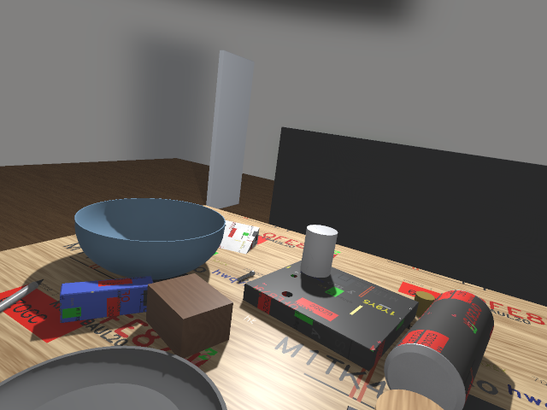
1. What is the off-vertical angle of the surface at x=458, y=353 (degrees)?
about 58 degrees
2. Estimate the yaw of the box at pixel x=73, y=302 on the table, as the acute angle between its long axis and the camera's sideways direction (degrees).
about 27 degrees
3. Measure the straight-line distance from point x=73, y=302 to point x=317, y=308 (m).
about 0.212 metres
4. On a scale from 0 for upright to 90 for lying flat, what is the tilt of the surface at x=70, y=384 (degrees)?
about 66 degrees
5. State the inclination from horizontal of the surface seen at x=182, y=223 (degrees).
about 64 degrees
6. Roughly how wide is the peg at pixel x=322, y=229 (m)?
about 0.036 metres
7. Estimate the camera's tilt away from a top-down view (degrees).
about 76 degrees
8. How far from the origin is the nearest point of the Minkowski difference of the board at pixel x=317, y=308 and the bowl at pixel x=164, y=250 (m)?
about 0.054 metres
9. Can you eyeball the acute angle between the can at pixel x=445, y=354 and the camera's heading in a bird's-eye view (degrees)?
about 38 degrees
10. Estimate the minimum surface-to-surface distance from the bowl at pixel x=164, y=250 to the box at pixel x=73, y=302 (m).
about 0.012 metres
